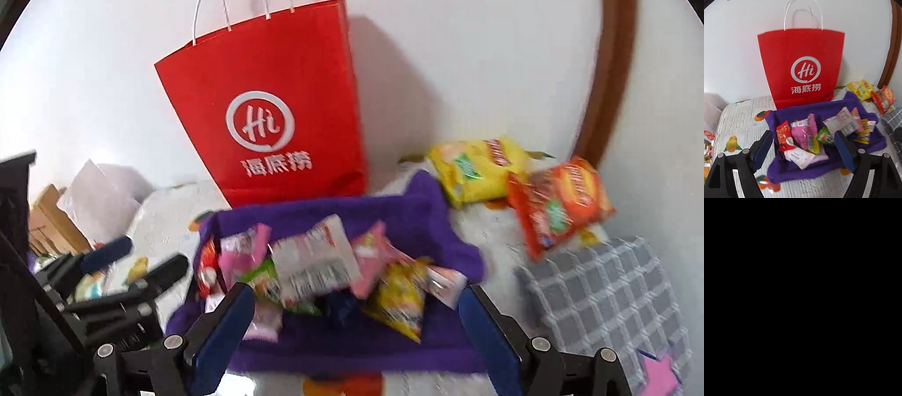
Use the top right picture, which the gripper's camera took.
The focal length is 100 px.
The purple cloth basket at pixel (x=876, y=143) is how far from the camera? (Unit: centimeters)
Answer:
Maybe 20.9 centimeters.
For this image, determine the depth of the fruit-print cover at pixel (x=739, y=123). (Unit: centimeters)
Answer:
Looks like 31.0 centimeters.
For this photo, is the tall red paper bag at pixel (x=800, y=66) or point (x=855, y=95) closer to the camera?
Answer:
That would be the tall red paper bag at pixel (x=800, y=66).
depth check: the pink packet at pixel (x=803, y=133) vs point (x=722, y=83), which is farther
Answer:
Point (x=722, y=83), by depth.
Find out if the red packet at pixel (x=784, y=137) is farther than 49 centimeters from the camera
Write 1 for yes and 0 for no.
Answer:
0
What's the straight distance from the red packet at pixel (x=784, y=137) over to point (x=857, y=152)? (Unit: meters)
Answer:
~0.189 meters
